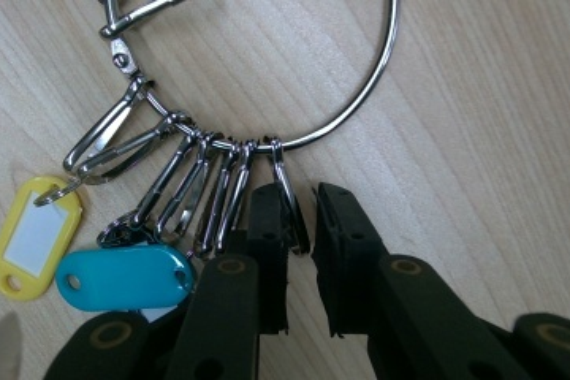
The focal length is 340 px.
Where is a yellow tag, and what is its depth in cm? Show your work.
Pixel: (34, 238)
Edges: (3, 225), (65, 251)
Size in the image = sqrt((65 - 3)^2 + (251 - 225)^2) = 67 px
Physical size: about 2.2 cm
Distance = focal length * physical size / size in the image = 340 * 2.2 / 67 = 11.2 cm
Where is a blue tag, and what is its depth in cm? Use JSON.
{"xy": [125, 277], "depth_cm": 11.0}
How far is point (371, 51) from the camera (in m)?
0.10
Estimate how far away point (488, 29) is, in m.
0.10
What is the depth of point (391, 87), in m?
0.10
